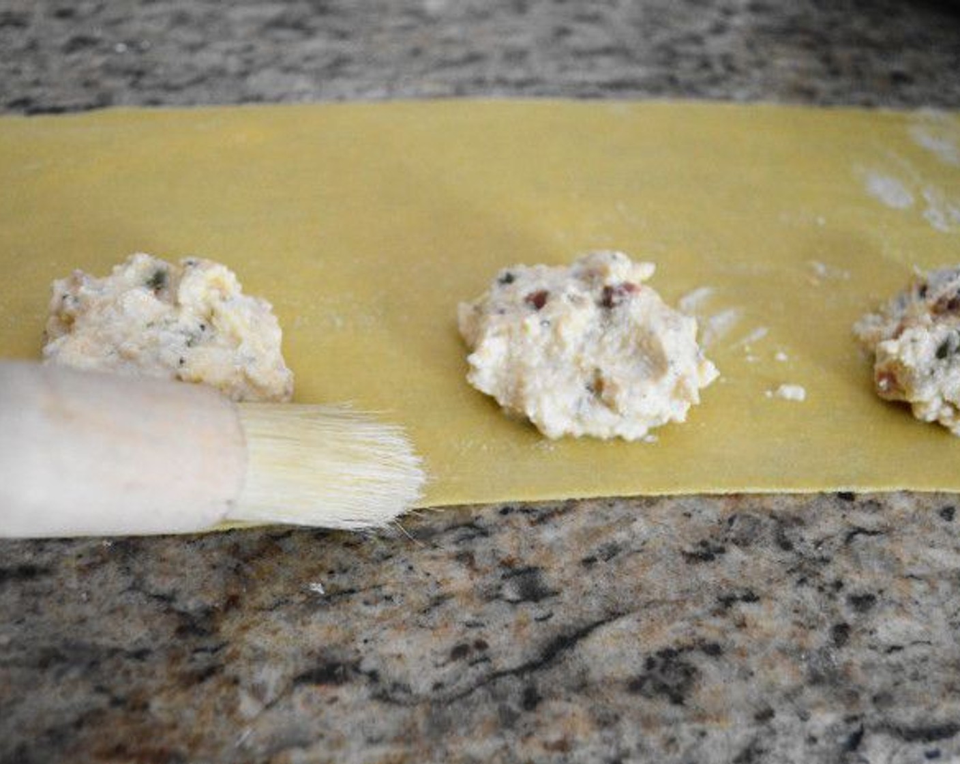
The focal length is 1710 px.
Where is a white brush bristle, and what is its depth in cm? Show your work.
Pixel: (324, 467)
Opposite edges: (247, 458), (423, 481)
Apparent size = sqrt((423 - 247)**2 + (481 - 458)**2) = 177 px
Physical size ~ 2.9 cm
Depth = focal length * physical size / apparent size = 1710 * 2.9 / 177 = 28.0 cm
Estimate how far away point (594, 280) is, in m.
0.325
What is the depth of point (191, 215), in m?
0.352
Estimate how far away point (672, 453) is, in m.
0.313
